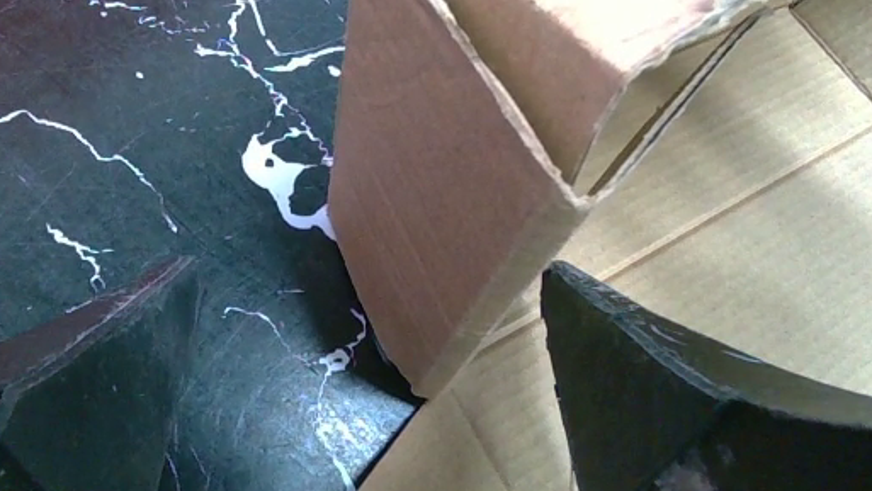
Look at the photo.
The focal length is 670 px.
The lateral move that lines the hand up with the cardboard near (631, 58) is 3cm right.
